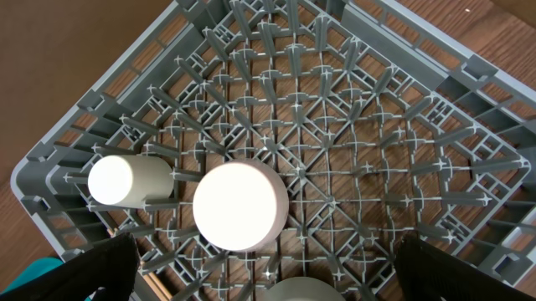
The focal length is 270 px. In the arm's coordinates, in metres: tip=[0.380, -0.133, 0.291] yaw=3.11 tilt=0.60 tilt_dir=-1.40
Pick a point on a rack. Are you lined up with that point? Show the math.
Rack: pixel (377, 159)
Going straight down, the gripper lands at: (295, 207)
Error right in the picture ~ 0.111 m
Error up in the picture ~ 0.066 m
Picture right, in the arm's axes = (cos(yaw), sin(yaw)) = (cos(3.11), sin(3.11)) = (-1.000, 0.032)
Picture up, in the arm's axes = (-sin(yaw), cos(yaw)) = (-0.032, -1.000)
Move = error right * picture right + error up * picture up = 0.111 * (-1.000, 0.032) + 0.066 * (-0.032, -1.000) = (-0.113, -0.062) m
Target = tip + move = (0.380, -0.133) + (-0.113, -0.062) = (0.267, -0.195) m
Distance to move = sqrt((-0.113)**2 + (-0.062)**2) = 0.129 m
Lined up (within 0.02 m)? 0.129 >= 0.02, so no
